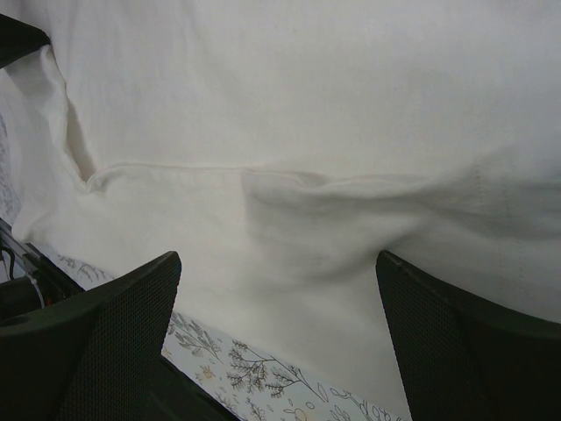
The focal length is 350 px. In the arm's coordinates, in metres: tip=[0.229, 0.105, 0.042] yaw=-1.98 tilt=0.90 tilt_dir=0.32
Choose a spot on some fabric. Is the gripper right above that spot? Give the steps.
Fabric: at (277, 142)
Going straight down, the gripper lands at: (320, 240)
Offset right in the image ≈ -0.027 m
Offset up in the image ≈ 0.047 m
Image right, in the arm's axes = (cos(yaw), sin(yaw)) = (cos(-1.98), sin(-1.98)) = (-0.398, -0.917)
Image up, in the arm's axes = (-sin(yaw), cos(yaw)) = (0.917, -0.398)
Move = offset right × image right + offset up × image up = -0.027 × (-0.398, -0.917) + 0.047 × (0.917, -0.398) = (0.054, 0.006) m
Goal = tip + move = (0.229, 0.105) + (0.054, 0.006) = (0.283, 0.111) m
Distance to move = √(0.054² + 0.006²) = 0.054 m
Lined up (within 0.02 m)? 0.054 ≥ 0.02, so no
